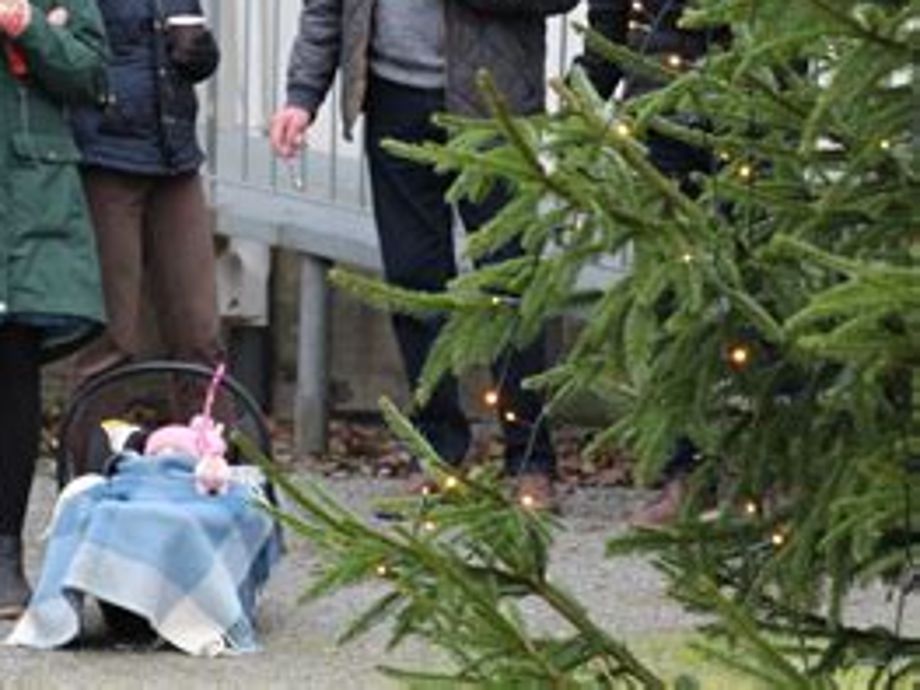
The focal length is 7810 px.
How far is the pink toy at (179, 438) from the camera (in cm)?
1679.7
